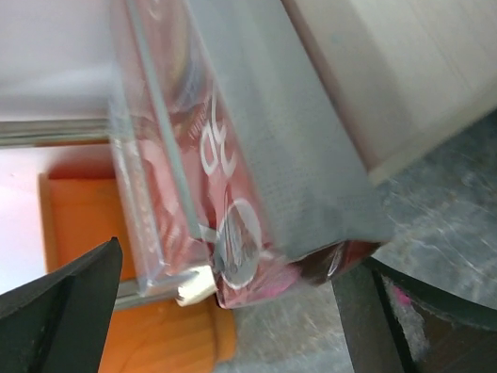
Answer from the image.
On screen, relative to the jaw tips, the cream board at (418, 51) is higher.
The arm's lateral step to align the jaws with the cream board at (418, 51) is 5.1 centimetres right.
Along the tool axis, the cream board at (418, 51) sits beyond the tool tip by 0.9 centimetres.
